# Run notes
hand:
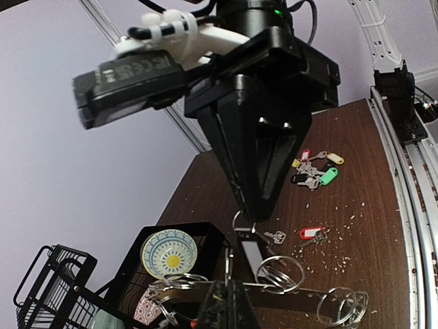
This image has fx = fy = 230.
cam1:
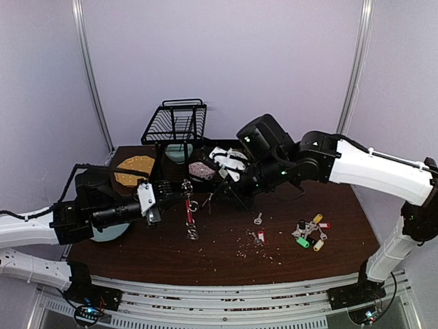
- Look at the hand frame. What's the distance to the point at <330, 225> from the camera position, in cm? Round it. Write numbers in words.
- thirty-eight centimetres
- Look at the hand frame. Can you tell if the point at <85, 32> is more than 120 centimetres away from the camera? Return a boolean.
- false
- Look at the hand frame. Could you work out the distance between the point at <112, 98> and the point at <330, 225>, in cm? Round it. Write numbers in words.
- forty centimetres
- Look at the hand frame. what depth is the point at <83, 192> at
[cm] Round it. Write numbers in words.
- fifty-eight centimetres
